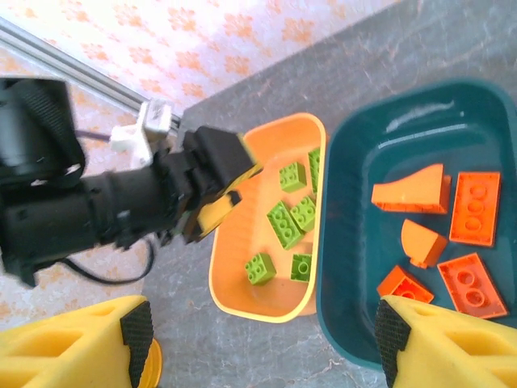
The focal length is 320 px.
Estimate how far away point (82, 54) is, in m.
0.63
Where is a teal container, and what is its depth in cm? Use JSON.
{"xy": [455, 123], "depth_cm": 31.5}
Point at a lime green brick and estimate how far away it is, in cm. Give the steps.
Pixel: (293, 179)
Edge pixels: (291, 164), (294, 191)
Span in the image = √((294 − 291)² + (191 − 164)²) = 27 px
Actual span ≈ 3.8 cm
Depth = focal length × actual span / span in the image = 320 × 3.8 / 27 = 45.0 cm
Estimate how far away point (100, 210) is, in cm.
22.9
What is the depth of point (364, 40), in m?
0.45
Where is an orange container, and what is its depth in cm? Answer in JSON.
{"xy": [283, 141], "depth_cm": 44.3}
